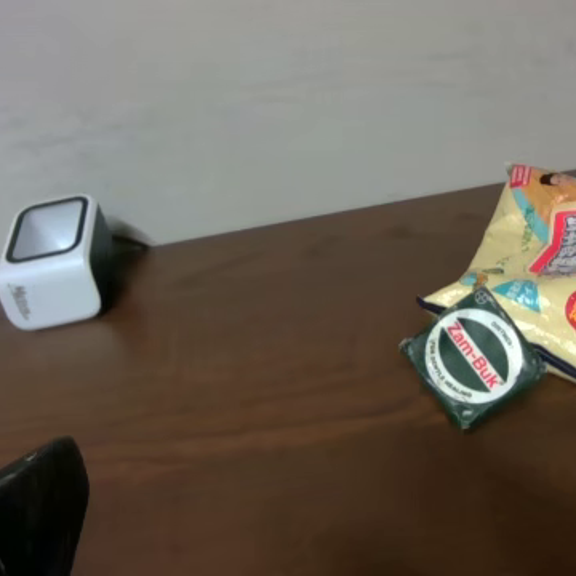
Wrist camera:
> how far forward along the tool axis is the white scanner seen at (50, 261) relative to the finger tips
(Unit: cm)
Around 35 cm to go.
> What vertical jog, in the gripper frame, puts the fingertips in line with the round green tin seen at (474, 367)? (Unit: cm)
For the arm to point straight at the round green tin seen at (474, 367), its up/down shift in the end effector's frame is 10 cm down.
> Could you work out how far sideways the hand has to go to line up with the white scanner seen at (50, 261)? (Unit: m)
For the white scanner seen at (50, 261): 0.26 m left.
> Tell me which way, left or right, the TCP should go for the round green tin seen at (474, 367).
The answer is right.
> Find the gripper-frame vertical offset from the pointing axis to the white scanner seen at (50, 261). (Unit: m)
The gripper's vertical error to the white scanner seen at (50, 261), expressed in its own frame, is 0.10 m down.
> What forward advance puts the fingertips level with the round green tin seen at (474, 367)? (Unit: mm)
188 mm forward.
